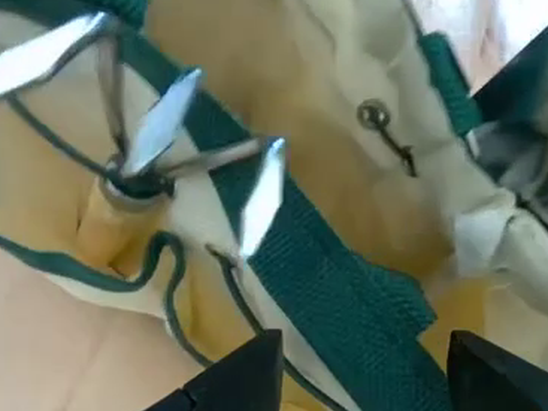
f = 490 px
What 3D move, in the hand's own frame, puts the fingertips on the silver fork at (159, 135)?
left: 4.5 centimetres; up: 4.6 centimetres; forward: 1.1 centimetres

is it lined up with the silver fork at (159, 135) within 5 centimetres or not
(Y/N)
N

